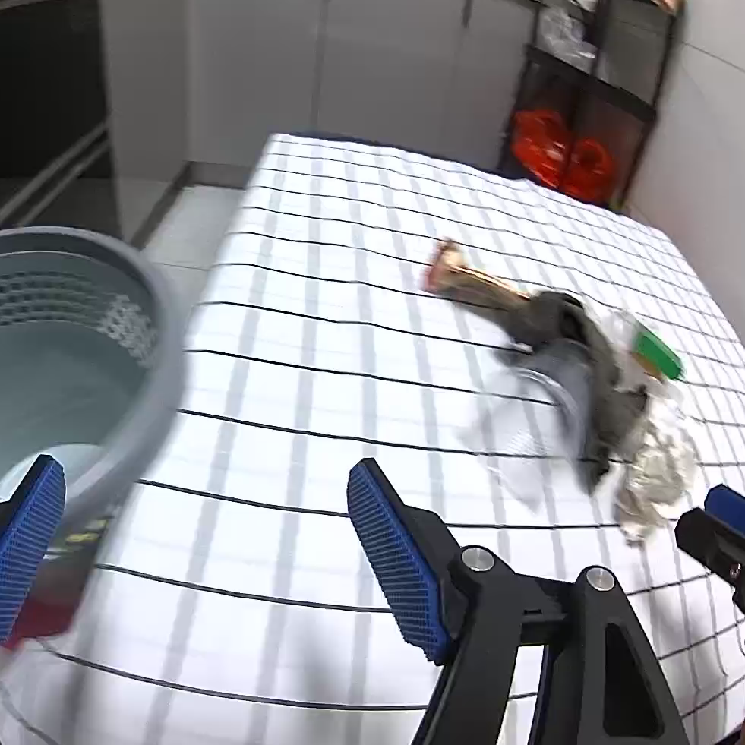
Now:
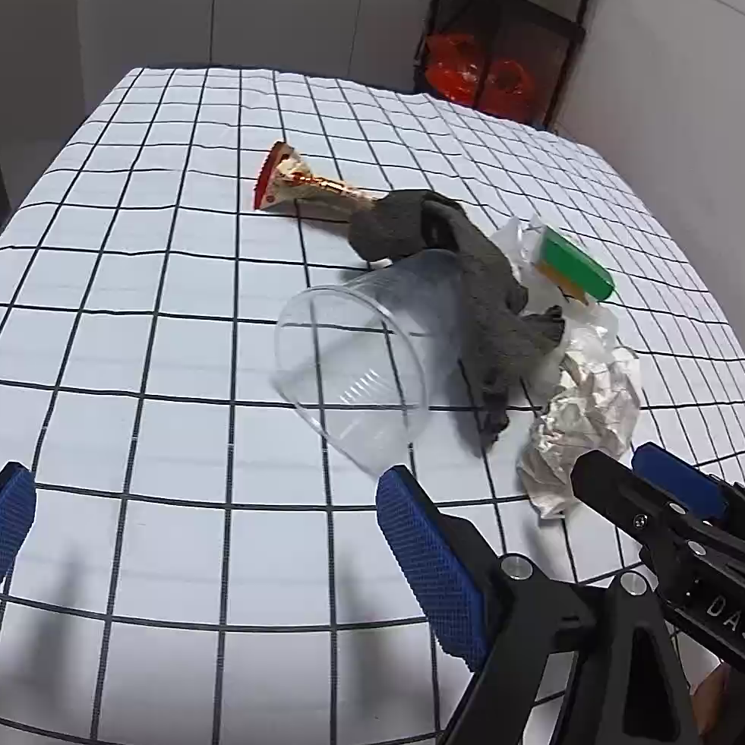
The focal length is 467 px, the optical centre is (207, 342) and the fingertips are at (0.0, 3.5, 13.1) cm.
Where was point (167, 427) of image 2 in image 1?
[389, 465]
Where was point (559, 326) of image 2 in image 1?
[643, 399]
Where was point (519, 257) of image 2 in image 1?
[616, 343]
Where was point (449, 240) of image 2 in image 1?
[578, 333]
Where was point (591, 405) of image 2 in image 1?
[669, 457]
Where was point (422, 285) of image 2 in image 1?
[560, 367]
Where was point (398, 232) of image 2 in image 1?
[542, 324]
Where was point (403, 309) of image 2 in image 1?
[547, 384]
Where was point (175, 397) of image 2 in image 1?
[391, 443]
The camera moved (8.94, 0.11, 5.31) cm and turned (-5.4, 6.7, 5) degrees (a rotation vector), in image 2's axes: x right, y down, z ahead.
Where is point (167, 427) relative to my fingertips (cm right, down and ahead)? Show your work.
In image 1: (389, 465)
Lens distortion: too large to triangulate
Estimated depth ~ 18.8 cm
Right of the camera = (x - centre x) * depth / focal length = (167 - 207) * 18.8 / 467 = -1.6 cm
Down from the camera = (y - centre y) * depth / focal length = (427 - 342) * 18.8 / 467 = 3.4 cm
Offset = (right, down, depth) - fingertips = (-1.6, 3.4, 18.8) - (0.0, 3.5, 13.1) = (-1.6, -0.1, 5.7) cm
Would the fingertips close on that exact spot? no
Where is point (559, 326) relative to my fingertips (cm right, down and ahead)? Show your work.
In image 1: (643, 399)
Lens distortion: too large to triangulate
Estimated depth ~ 18.2 cm
Right of the camera ~ 17.3 cm
Down from the camera ~ -0.8 cm
Offset = (right, down, depth) - fingertips = (17.3, -0.8, 18.2) - (0.0, 3.5, 13.1) = (17.3, -4.3, 5.1) cm
Would the fingertips close on that exact spot? no
